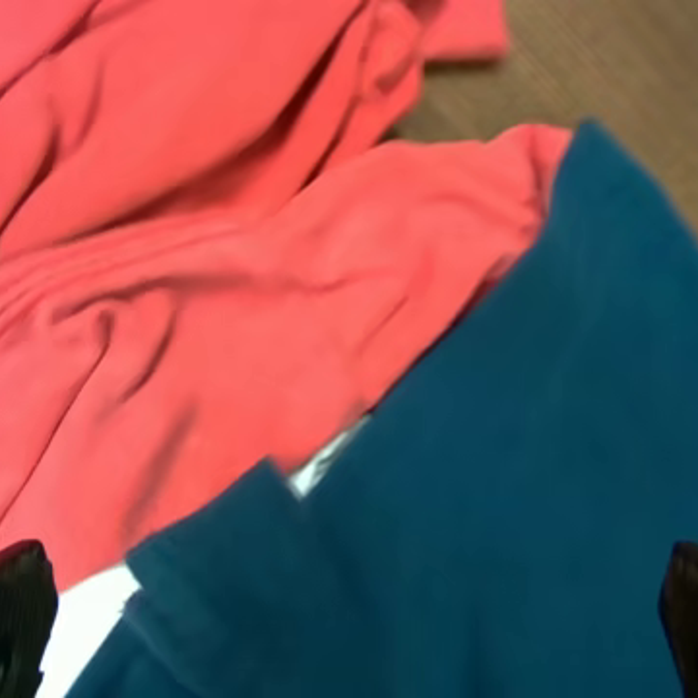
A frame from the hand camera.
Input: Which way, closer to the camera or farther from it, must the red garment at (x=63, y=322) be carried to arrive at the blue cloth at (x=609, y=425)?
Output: farther
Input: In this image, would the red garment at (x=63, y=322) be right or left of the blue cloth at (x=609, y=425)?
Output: left
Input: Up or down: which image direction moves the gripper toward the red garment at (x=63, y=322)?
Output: up
